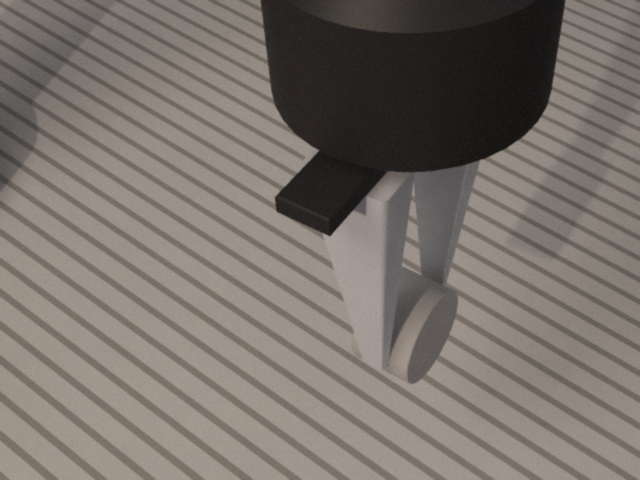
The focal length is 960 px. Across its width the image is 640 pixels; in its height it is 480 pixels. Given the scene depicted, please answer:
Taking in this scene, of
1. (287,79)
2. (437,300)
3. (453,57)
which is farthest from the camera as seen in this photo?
(437,300)

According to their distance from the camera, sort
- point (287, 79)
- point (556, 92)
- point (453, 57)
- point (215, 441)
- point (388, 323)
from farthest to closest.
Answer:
point (556, 92) > point (215, 441) > point (388, 323) > point (287, 79) > point (453, 57)

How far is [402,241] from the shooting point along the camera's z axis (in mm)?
257

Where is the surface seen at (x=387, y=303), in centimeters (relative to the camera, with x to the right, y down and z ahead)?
(1.9, 1.8, 27.3)

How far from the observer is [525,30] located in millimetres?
200

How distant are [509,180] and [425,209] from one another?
0.215 meters

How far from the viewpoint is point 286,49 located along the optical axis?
0.212m

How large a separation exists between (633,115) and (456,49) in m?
0.378

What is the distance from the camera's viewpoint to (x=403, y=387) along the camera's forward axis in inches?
16.60

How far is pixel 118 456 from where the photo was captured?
39.7cm

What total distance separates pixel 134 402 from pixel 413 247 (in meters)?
0.155

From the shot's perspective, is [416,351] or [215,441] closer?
[416,351]

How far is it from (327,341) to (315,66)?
24.4cm

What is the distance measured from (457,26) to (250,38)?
1.322 feet

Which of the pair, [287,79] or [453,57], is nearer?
[453,57]

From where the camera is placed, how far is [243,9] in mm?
599

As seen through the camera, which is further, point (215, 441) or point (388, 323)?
point (215, 441)

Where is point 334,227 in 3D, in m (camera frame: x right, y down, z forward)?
(0.003, -0.003, 0.222)

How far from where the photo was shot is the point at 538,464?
0.398 m

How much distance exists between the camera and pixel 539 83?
0.218m

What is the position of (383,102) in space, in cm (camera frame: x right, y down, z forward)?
(1.4, -2.9, 20.6)

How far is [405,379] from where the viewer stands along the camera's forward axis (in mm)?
311

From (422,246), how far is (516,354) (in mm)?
139
